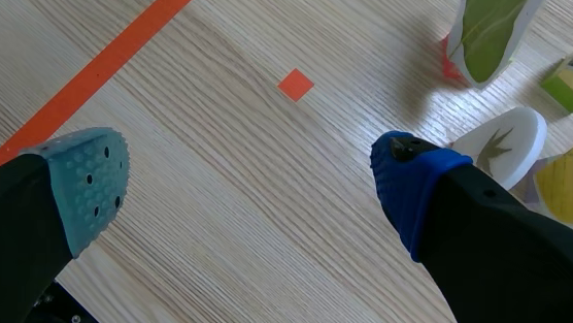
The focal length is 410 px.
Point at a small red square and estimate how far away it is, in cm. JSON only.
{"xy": [296, 85], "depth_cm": 31.1}
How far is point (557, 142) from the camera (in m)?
0.316
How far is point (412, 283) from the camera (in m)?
0.285
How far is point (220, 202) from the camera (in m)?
0.287
